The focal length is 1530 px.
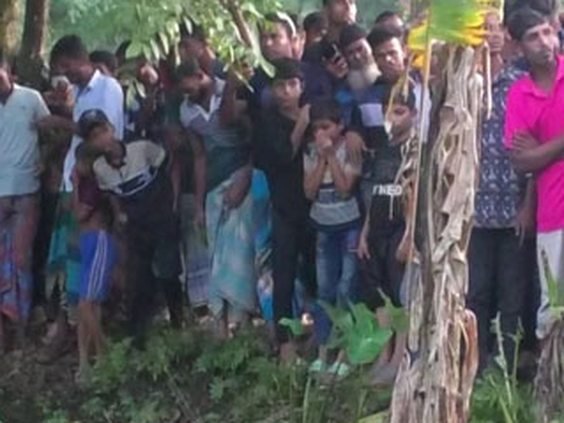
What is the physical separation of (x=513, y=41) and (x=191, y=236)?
7.65 ft

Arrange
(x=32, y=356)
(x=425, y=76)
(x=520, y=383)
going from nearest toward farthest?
(x=425, y=76) → (x=520, y=383) → (x=32, y=356)

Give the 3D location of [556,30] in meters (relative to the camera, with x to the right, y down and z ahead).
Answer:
(1.14, -0.75, 6.38)

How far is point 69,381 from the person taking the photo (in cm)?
802

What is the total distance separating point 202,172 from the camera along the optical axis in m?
8.05

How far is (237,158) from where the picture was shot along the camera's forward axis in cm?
786

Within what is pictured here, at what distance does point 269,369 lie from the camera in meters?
7.01

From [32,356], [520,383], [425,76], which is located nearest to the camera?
[425,76]

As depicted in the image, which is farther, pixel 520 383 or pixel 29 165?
pixel 29 165

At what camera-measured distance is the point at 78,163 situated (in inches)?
322

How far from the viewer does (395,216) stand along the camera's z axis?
23.1ft

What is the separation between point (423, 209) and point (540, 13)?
2.53 metres

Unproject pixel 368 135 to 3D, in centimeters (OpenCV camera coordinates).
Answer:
(41, -36, 723)

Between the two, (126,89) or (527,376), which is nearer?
(527,376)

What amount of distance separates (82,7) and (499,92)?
1259 centimetres

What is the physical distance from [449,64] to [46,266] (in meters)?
5.03

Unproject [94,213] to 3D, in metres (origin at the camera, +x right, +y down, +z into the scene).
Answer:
(-0.99, 0.01, 8.12)

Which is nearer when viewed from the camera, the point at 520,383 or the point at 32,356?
the point at 520,383

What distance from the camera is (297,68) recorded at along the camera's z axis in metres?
7.72

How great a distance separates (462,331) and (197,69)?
4.28 meters

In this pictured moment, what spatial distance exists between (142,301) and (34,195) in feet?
3.07

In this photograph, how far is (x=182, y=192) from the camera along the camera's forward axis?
27.2 feet

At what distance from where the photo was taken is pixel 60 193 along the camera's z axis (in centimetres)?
865
